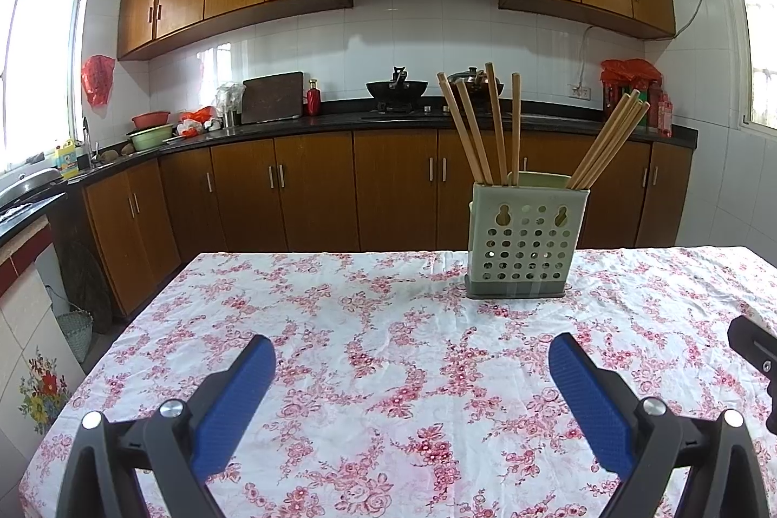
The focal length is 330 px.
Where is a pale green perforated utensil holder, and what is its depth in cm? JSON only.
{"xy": [526, 242], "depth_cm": 33.8}
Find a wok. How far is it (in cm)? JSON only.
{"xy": [396, 87], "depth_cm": 134.0}
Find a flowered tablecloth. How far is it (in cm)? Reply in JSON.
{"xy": [393, 380], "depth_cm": 26.0}
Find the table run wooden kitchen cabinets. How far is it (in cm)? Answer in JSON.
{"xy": [318, 191], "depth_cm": 140.4}
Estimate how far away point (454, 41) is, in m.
1.584
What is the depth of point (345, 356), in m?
0.284
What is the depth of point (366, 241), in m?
1.510
